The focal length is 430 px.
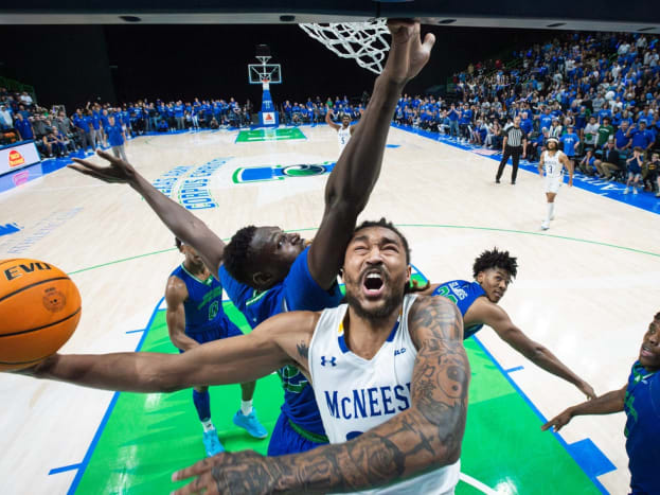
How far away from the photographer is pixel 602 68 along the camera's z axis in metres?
16.1

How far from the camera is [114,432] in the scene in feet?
10.7

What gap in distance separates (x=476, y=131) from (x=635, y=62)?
5.58m

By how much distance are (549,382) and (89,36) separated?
93.0 feet

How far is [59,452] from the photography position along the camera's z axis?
311 centimetres

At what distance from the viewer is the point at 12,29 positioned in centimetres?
2130

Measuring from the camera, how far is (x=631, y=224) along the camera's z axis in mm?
7479

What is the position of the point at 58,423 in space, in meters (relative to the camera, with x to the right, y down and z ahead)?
(-2.16, 1.40, 3.39)

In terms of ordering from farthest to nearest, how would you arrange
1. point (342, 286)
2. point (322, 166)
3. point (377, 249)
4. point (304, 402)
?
point (322, 166) → point (342, 286) → point (304, 402) → point (377, 249)

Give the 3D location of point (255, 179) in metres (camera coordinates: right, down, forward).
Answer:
(-2.00, -1.82, 11.45)

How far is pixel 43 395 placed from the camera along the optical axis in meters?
3.71

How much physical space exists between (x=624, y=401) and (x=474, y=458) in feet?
3.78

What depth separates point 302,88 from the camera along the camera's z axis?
29.9m

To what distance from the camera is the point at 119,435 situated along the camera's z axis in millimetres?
3226

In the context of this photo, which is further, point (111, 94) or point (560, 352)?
point (111, 94)

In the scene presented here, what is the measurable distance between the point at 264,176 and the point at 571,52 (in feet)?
50.9

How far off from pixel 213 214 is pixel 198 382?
7392 mm

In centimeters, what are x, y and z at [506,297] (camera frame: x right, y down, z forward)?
(206, 58, 498)

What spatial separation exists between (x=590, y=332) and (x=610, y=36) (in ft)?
60.8

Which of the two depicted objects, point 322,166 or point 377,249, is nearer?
point 377,249

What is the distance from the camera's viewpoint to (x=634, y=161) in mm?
9716

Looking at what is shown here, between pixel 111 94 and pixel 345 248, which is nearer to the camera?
pixel 345 248

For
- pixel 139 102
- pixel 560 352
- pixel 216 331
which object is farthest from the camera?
pixel 139 102
